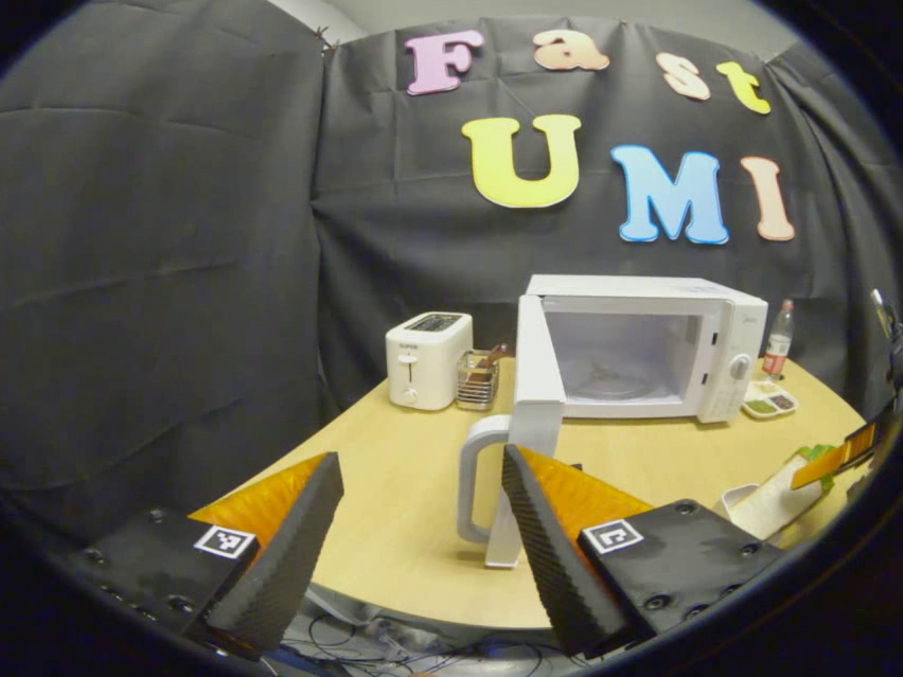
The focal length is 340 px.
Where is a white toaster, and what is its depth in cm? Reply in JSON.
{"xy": [431, 339], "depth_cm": 64.2}
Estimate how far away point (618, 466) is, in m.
0.40
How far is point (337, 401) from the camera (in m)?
1.23
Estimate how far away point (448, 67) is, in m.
0.91
